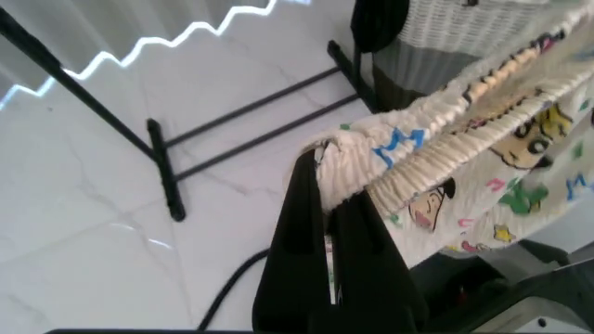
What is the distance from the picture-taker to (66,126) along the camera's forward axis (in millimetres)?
1121

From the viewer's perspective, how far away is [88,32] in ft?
3.689

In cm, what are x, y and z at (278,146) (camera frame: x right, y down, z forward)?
(-5.3, -7.8, 100.1)

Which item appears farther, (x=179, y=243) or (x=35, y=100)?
(x=35, y=100)

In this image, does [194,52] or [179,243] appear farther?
[194,52]

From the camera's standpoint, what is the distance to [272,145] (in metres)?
1.005

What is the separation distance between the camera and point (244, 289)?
809 millimetres

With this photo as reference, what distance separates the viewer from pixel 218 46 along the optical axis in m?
1.232

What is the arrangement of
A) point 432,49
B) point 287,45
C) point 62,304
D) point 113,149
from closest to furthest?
1. point 432,49
2. point 62,304
3. point 113,149
4. point 287,45

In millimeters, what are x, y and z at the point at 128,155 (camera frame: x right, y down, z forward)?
(-584, -50, 1044)

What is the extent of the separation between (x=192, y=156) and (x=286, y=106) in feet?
1.213

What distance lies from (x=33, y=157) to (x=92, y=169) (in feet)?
0.812

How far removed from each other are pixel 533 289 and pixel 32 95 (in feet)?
5.345

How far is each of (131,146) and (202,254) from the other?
49.5 cm

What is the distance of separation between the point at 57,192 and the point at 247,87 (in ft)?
2.460

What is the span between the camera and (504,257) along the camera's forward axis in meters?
0.538

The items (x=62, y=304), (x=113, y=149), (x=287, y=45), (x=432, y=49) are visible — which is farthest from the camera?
(x=287, y=45)

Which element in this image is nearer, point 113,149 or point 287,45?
point 113,149

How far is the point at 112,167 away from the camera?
3.381 ft

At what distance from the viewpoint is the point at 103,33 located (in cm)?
113.9

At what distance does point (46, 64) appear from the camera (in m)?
0.565

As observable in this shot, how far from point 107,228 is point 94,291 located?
0.608ft

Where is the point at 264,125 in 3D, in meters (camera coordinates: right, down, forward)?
(-0.107, -0.153, 1.044)
